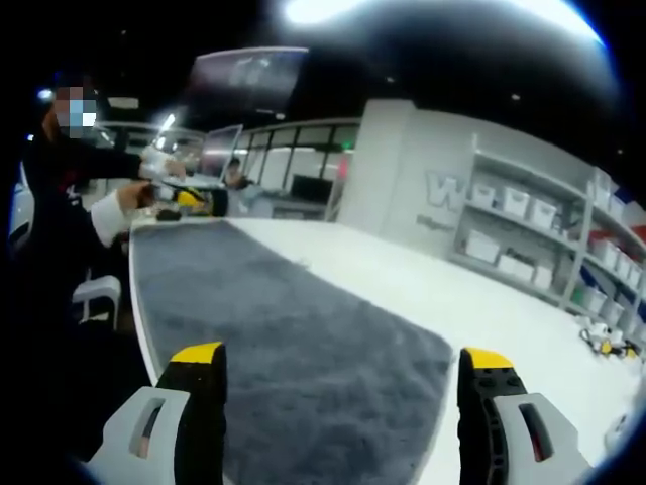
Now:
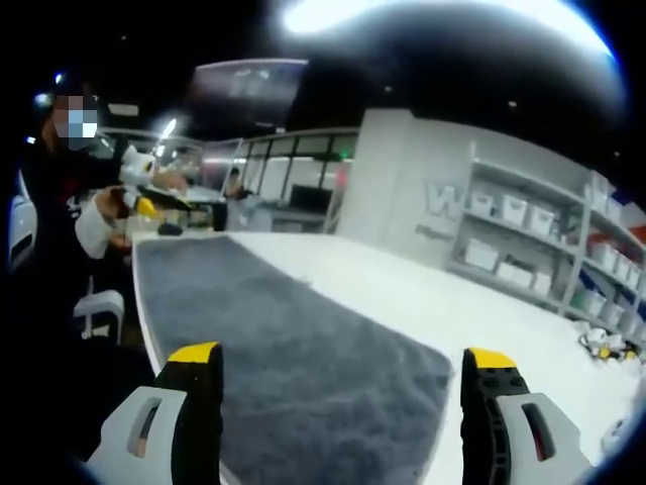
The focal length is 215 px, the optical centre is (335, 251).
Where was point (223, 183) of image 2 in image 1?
[222, 169]
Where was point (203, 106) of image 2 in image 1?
[203, 95]
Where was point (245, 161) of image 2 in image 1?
[246, 152]
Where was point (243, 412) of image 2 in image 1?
[230, 391]
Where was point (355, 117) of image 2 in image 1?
[357, 108]
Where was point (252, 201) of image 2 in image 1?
[253, 191]
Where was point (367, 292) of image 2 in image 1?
[366, 276]
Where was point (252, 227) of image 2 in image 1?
[253, 215]
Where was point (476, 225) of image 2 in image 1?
[478, 217]
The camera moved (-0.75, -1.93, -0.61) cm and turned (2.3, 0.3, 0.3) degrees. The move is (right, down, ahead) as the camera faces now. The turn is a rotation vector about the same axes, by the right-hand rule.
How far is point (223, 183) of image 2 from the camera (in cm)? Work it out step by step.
Same point in image 1: (222, 169)
Lens distortion: too large to triangulate
Depth by eye ≈ 70.3 cm
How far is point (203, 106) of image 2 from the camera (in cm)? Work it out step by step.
Same point in image 1: (203, 95)
Lens distortion: too large to triangulate
Depth by eye ≈ 66.3 cm
